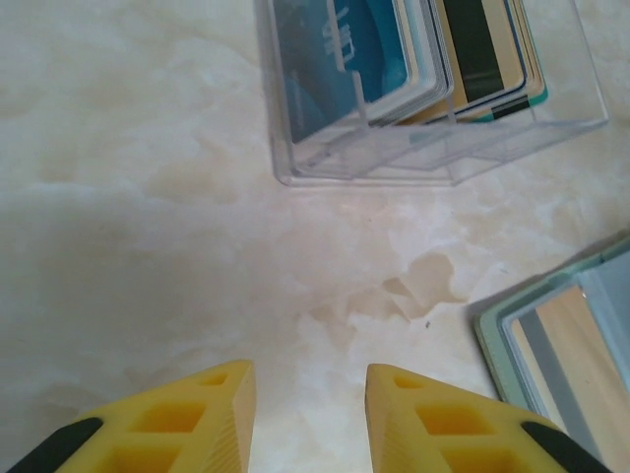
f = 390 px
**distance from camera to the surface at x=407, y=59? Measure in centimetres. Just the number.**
12.9

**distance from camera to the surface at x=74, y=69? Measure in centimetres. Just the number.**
14.6

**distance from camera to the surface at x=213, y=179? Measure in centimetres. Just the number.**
15.5

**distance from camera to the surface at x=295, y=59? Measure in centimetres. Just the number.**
16.5

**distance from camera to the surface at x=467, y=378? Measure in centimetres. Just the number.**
17.5

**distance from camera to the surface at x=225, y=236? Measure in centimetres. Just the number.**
15.2

